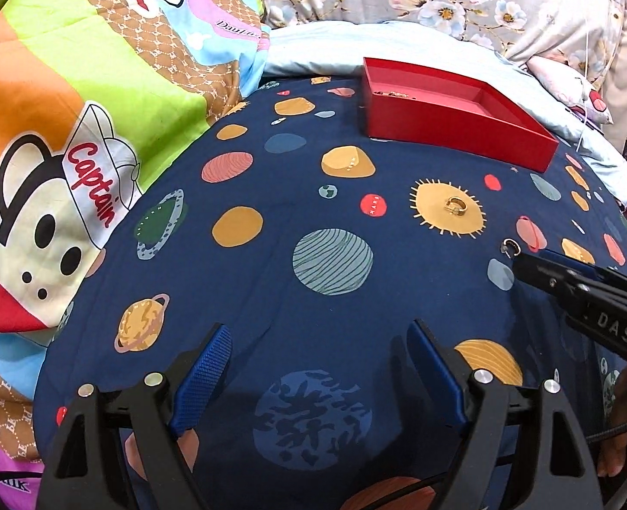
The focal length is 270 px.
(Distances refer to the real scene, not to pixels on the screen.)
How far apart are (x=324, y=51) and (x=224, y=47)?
0.201 m

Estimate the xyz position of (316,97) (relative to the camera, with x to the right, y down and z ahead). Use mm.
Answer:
(3, -226, 334)

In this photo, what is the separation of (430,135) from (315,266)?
0.632 ft

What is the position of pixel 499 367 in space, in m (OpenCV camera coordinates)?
(0.103, 0.063, 0.111)

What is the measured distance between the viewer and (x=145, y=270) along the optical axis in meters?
0.155

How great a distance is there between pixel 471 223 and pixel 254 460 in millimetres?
207

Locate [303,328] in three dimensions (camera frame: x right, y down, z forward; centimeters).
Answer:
(-0.5, 3.8, 13.2)

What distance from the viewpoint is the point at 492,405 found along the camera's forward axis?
0.054 metres

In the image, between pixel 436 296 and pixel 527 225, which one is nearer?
pixel 436 296

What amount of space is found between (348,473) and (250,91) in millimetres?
497

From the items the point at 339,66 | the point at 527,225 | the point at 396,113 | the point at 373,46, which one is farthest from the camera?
the point at 373,46

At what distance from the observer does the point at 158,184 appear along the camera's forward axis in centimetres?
21.6

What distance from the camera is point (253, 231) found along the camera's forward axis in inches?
6.83

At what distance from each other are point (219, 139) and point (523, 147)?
1.140 feet

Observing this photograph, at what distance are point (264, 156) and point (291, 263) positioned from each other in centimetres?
12.5

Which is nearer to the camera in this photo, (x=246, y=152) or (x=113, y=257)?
(x=113, y=257)

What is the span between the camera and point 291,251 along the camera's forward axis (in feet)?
0.534

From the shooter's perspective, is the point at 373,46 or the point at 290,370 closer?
the point at 290,370

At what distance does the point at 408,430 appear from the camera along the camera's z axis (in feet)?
0.317

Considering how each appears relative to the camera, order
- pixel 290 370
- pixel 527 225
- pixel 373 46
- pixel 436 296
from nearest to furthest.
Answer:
pixel 290 370 < pixel 436 296 < pixel 527 225 < pixel 373 46

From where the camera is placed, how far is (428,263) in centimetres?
15.6

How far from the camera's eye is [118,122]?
0.548 feet

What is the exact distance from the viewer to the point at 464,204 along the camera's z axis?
0.632 feet
